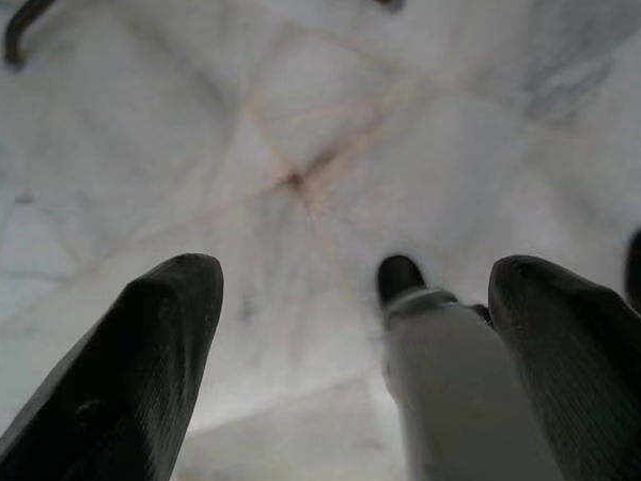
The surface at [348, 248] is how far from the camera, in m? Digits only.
0.671

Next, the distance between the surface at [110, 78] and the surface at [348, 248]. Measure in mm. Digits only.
550

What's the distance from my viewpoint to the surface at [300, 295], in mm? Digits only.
685

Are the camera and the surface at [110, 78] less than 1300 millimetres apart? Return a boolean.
True

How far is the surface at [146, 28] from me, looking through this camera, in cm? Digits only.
78.3

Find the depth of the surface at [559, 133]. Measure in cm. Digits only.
62.7

